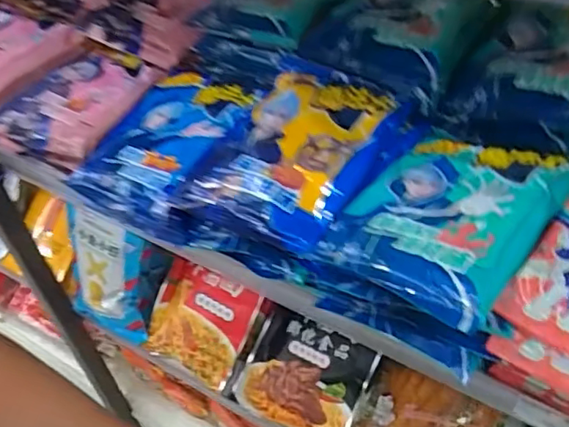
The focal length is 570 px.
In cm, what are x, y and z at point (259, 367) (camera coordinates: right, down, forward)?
(-3.1, 19.8, 73.6)

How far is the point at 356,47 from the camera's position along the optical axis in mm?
481

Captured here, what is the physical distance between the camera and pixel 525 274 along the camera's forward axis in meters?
0.320

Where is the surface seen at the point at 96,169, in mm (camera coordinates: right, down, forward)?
(-167, -39, 515)

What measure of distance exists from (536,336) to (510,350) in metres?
0.019

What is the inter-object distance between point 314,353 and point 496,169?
400 mm

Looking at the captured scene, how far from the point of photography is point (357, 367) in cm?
69.4

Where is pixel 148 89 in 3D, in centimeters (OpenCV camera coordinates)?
(-13.2, -12.0, 56.2)

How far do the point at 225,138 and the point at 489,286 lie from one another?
0.845ft

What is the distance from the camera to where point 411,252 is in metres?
0.345

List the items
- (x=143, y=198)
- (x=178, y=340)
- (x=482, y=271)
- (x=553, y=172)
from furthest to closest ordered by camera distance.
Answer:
(x=178, y=340), (x=143, y=198), (x=553, y=172), (x=482, y=271)

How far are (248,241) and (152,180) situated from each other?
107 mm

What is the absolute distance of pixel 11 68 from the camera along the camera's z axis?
600mm

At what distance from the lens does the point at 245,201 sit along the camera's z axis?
42.7cm

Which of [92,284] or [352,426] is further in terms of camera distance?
[92,284]

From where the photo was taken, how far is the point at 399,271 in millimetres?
338

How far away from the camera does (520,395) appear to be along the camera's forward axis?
381 mm

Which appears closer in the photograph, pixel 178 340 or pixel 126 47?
pixel 126 47

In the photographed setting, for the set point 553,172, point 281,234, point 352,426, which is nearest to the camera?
point 553,172

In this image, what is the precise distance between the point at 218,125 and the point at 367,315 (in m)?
0.212

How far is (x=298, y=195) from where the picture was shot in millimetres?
422

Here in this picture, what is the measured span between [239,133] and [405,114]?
13.7cm

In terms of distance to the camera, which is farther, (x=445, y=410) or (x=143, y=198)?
(x=445, y=410)
